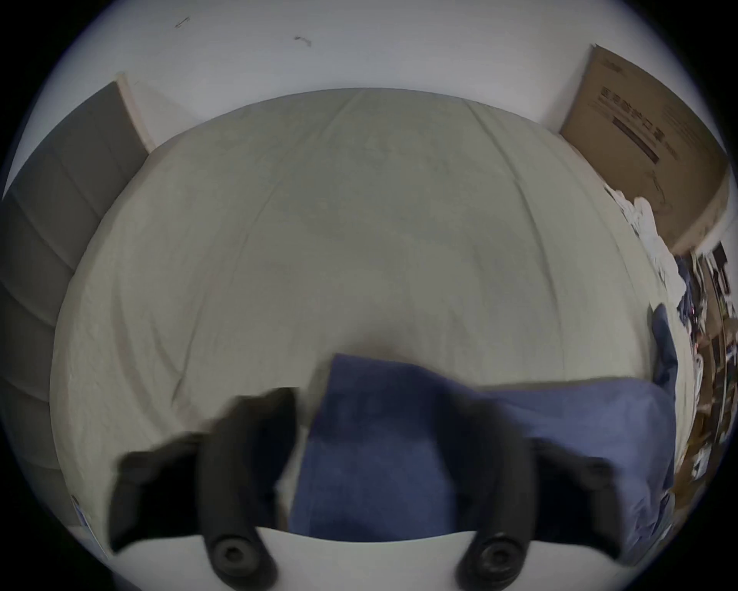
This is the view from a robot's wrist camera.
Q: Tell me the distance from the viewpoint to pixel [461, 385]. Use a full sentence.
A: The camera sees pixel [461, 385] at a depth of 118 millimeters.
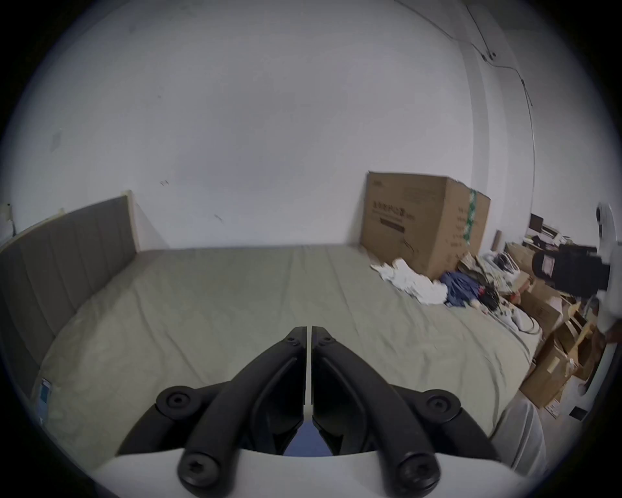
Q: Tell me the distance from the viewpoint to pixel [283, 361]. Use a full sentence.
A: The camera sees pixel [283, 361] at a depth of 72 millimeters.
